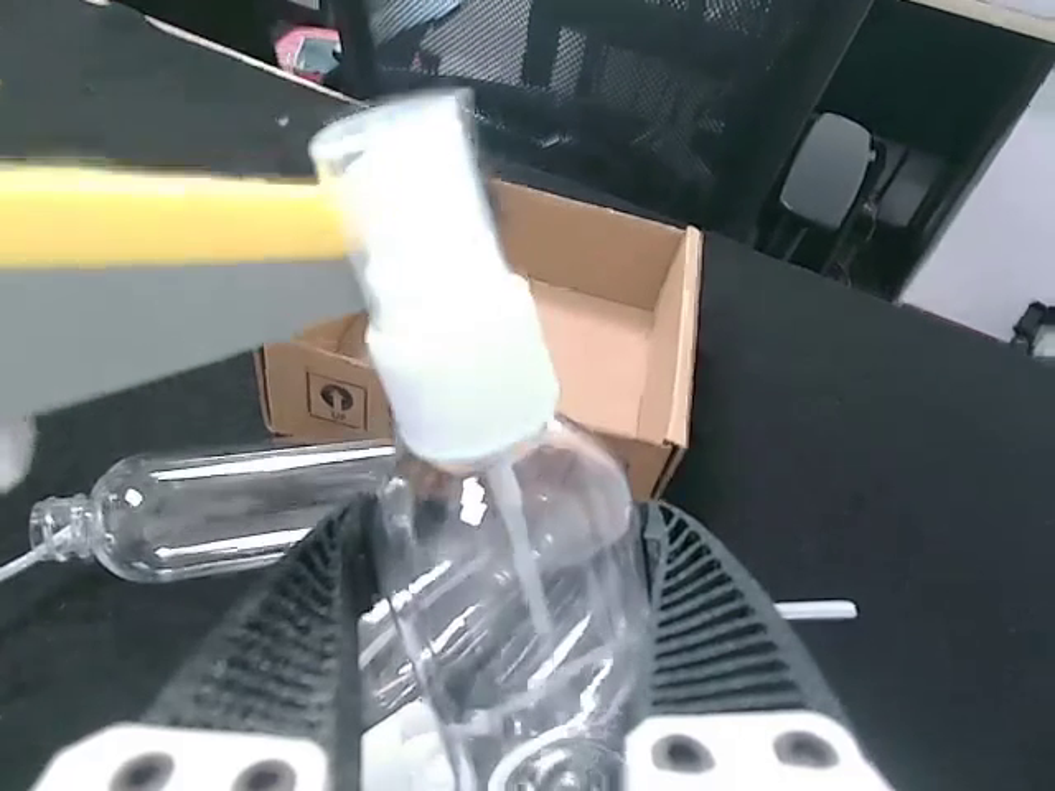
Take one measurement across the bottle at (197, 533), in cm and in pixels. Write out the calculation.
Actual size ≈ 3.7 cm
Opposite edges: (192, 456), (201, 576)
Size in the image = sqrt((201 - 192)^2 + (576 - 456)^2) = 120 px
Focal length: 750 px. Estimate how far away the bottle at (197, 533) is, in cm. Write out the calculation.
Distance from the camera = focal length * actual size / size in the image = 750 * 3.7 / 120 = 23.1 cm
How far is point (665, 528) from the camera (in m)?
0.115
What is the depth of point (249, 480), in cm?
22.9
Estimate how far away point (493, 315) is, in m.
0.102
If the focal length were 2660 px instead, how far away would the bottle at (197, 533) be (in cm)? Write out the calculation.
Distance from the camera = focal length * actual size / size in the image = 2660 * 3.7 / 120 = 82.0 cm
